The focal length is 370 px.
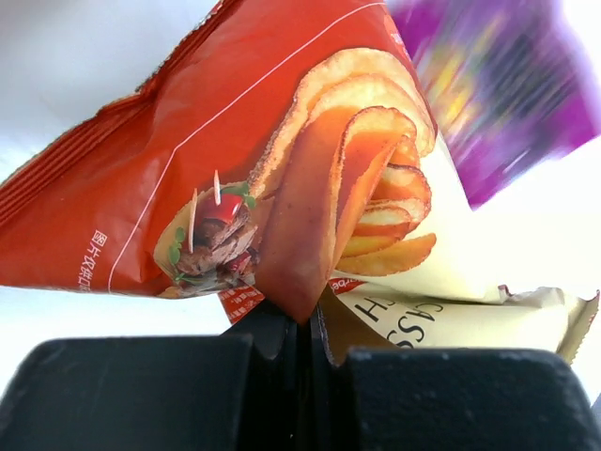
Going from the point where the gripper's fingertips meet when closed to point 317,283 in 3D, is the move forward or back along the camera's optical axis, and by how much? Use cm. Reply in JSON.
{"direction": "back", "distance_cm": 5.2}

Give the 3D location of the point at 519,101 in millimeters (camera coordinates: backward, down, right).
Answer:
(-239, -85, 139)

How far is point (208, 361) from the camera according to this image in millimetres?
33

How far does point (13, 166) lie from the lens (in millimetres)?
241

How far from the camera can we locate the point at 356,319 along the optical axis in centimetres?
9.0

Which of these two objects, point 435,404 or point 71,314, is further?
point 71,314

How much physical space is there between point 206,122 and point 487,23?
21.2cm

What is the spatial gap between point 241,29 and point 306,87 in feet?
0.099

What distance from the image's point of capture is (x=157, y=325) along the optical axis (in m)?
0.291

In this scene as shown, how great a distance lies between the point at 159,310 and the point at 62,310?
0.223ft

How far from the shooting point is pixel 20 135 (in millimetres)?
238

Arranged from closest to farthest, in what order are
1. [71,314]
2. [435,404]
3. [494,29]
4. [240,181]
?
1. [435,404]
2. [240,181]
3. [494,29]
4. [71,314]

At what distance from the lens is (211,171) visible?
0.097 metres

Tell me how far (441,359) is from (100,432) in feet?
0.095

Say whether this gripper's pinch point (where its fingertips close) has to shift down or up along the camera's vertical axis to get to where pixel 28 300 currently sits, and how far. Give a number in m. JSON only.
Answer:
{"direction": "down", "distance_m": 0.032}

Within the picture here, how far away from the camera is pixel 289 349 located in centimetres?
7.5

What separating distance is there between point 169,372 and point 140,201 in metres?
0.081

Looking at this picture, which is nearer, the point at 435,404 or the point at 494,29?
the point at 435,404

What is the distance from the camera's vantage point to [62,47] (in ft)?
0.755

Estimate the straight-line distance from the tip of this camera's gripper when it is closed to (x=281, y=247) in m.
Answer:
0.056

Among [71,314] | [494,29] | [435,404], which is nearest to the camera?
[435,404]

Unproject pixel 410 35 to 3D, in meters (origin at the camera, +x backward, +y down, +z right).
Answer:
(-0.225, -0.120, 0.063)

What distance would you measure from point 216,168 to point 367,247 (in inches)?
2.34

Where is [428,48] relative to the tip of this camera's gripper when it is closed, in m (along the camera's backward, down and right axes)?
(-0.076, -0.130, 0.076)

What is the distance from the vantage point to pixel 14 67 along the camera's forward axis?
0.227 metres

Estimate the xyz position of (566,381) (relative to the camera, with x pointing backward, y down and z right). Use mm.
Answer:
(-31, 13, 22)

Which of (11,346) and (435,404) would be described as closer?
(435,404)
